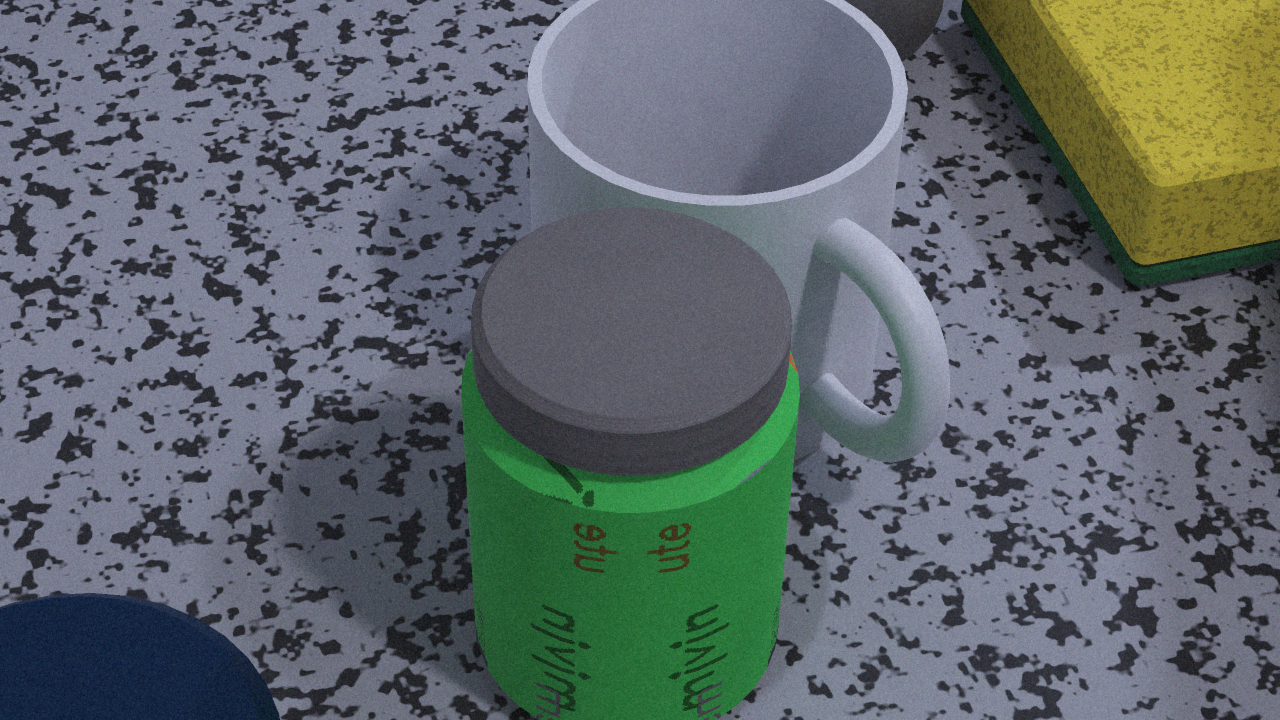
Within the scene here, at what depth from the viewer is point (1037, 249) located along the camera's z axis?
563mm

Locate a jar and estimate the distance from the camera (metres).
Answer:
[629, 466], 0.397 metres

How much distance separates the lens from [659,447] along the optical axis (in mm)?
394

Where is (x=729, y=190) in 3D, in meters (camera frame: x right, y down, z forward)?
(0.022, -0.041, 0.550)

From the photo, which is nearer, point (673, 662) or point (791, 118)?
point (673, 662)

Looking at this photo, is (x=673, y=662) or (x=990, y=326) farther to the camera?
(x=990, y=326)

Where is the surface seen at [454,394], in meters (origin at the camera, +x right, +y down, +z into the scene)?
(-0.043, 0.008, 0.526)

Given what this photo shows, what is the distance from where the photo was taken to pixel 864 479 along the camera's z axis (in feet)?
1.672

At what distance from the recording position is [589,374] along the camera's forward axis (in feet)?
1.305

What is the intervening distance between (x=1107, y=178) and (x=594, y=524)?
20.3 cm

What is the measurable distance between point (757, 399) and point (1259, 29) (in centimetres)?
23.1

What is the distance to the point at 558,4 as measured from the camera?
0.631 metres

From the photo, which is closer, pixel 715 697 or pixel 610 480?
pixel 610 480

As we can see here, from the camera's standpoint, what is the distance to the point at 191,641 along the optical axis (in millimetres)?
432

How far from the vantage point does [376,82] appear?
0.606m

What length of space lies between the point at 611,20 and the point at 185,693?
17.8cm

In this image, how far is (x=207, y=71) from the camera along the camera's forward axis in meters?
0.608

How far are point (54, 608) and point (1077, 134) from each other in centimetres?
27.4
